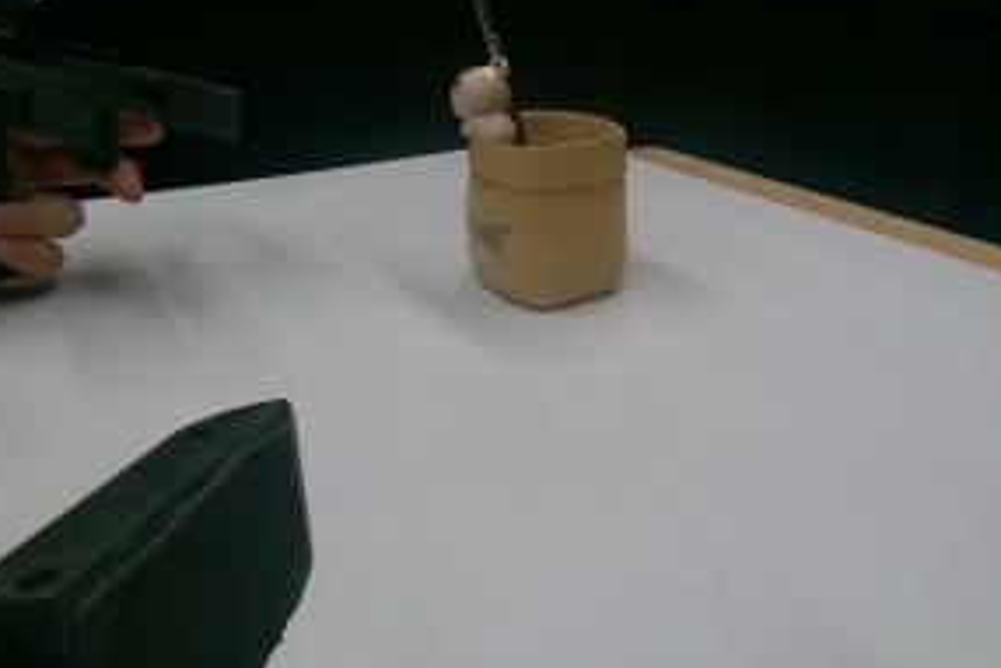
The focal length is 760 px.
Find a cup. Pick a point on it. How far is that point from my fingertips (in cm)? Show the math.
Where the fingertips would meet: at (667, 418), depth ≈ 11.2 cm
Cup: at (544, 204), depth ≈ 33.6 cm
Ahead = object depth - fingertip depth = 33.6 - 11.2 = 22.4 cm
Right of the fingertips ≈ -3.7 cm
Down from the fingertips ≈ -8.1 cm
Distance = √(ahead² + right² + down²) = √(22.4² + (-3.7)² + (-8.1)²) = 24.1 cm
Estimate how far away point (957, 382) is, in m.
0.31
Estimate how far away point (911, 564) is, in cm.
21.3
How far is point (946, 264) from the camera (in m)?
0.42
